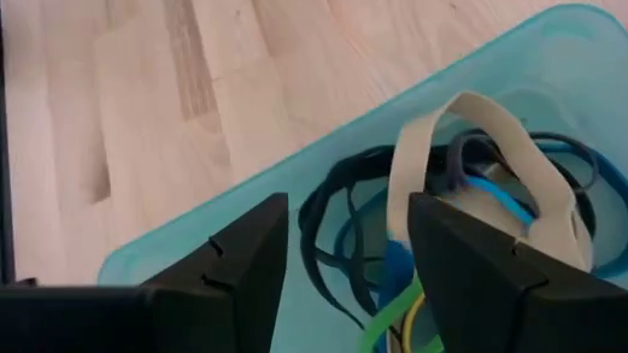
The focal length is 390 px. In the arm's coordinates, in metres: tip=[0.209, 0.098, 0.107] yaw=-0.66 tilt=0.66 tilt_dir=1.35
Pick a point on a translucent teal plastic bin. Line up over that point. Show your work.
Translucent teal plastic bin: pixel (565, 70)
Where the gripper would land: (397, 220)
Offset right in the picture: about 0.094 m
Offset up in the picture: about 0.079 m
Picture right, in the arm's axes = (cos(yaw), sin(yaw)) = (cos(-0.66), sin(-0.66)) = (0.790, -0.613)
Picture up, in the arm's axes = (-sin(yaw), cos(yaw)) = (0.613, 0.790)
Move = offset right * picture right + offset up * picture up = 0.094 * (0.790, -0.613) + 0.079 * (0.613, 0.790) = (0.123, 0.005) m
New position = tip + move = (0.209, 0.098) + (0.123, 0.005) = (0.332, 0.103) m
Length of the move = sqrt(0.123^2 + 0.005^2) = 0.123 m
Lined up before the move (within 0.02 m)? 0.123 >= 0.02, so no
